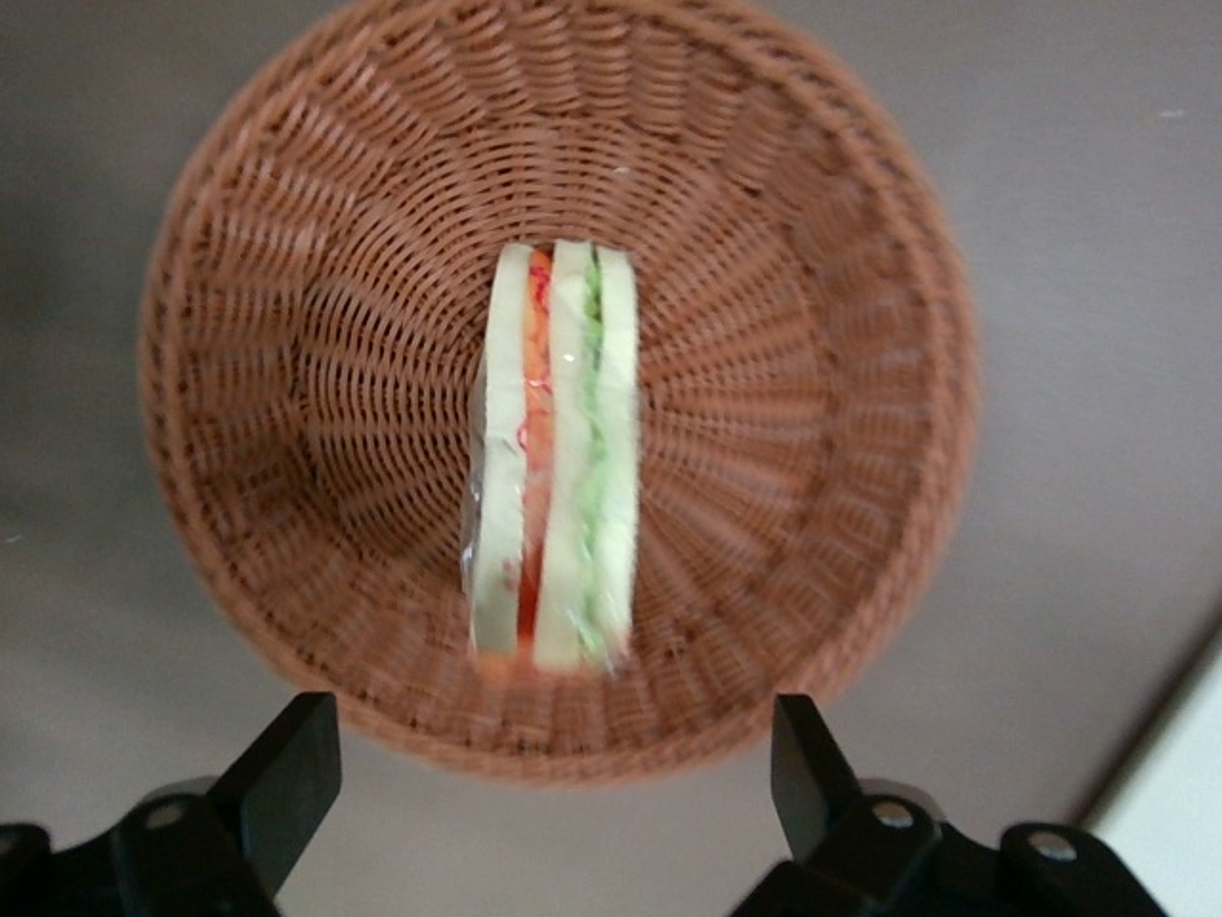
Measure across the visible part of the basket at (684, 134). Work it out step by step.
True size ~ 29.0 cm
Edge pixels: (144, 392), (974, 392)
Size in the image = 974 - 144 = 830 px
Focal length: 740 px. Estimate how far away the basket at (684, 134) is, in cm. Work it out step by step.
Depth = focal length * true size / size in the image = 740 * 29.0 / 830 = 25.9 cm
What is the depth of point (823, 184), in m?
0.25
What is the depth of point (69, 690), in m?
0.35
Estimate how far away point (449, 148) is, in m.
0.28
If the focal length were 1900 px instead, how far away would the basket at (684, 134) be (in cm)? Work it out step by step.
Depth = focal length * true size / size in the image = 1900 * 29.0 / 830 = 66.4 cm
